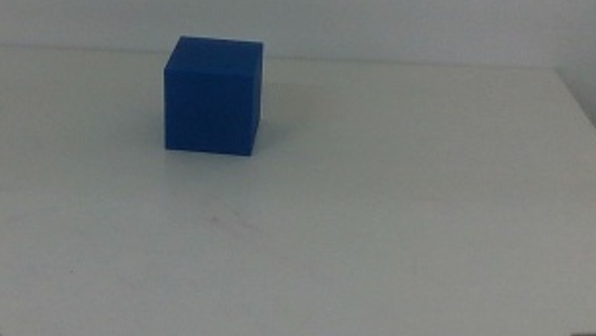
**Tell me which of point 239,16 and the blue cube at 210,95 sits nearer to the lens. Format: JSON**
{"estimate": "blue cube at 210,95"}

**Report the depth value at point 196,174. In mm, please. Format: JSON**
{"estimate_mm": 487}

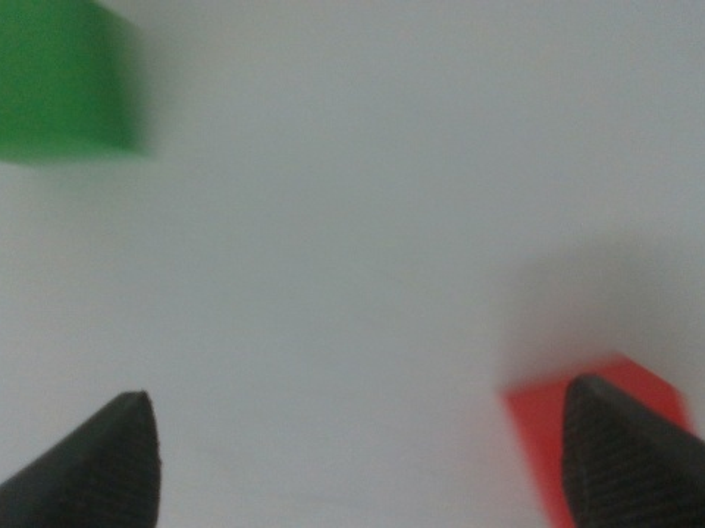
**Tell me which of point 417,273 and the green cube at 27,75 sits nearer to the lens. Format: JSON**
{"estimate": "green cube at 27,75"}

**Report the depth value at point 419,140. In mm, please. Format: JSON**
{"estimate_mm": 250}

